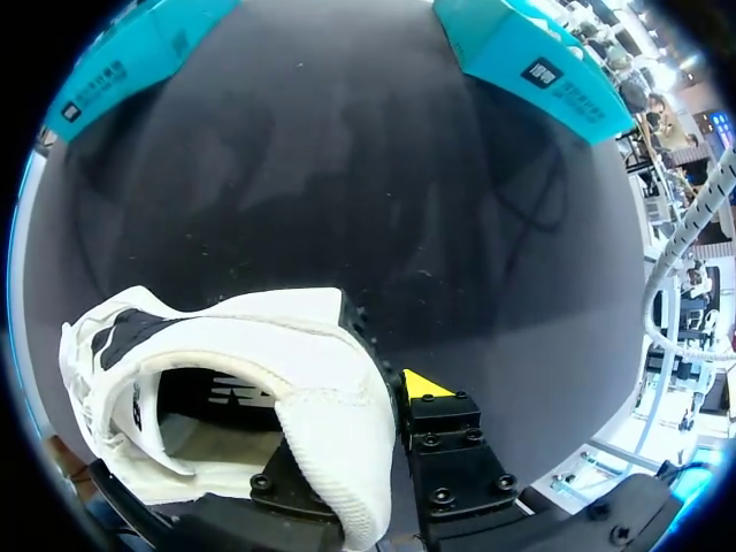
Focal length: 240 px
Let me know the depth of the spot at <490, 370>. 219 millimeters
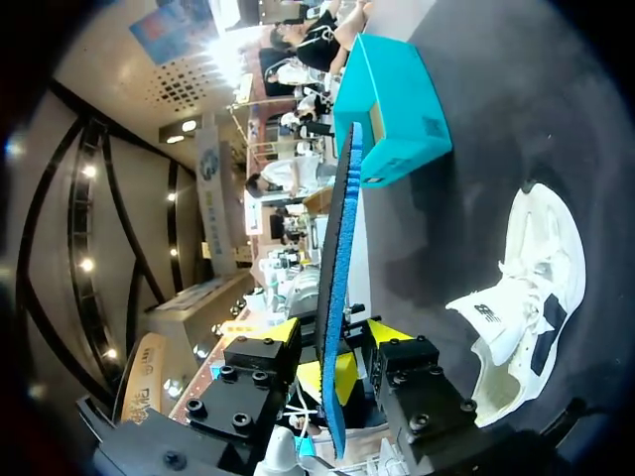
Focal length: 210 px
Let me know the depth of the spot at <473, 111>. 228 millimeters
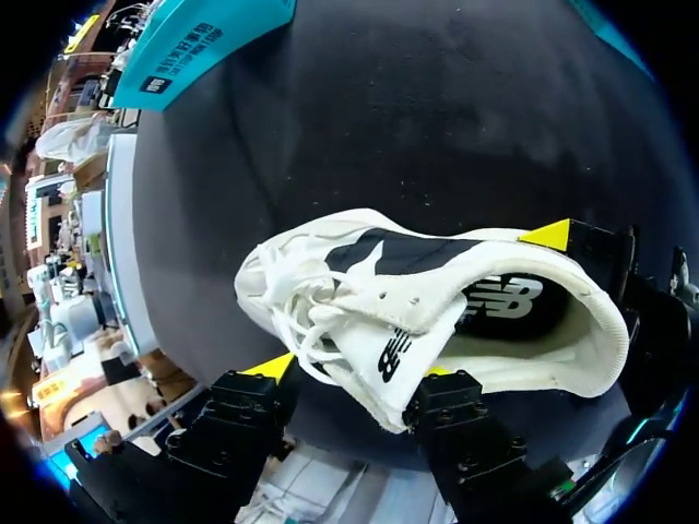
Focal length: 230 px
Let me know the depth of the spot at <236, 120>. 221 millimeters
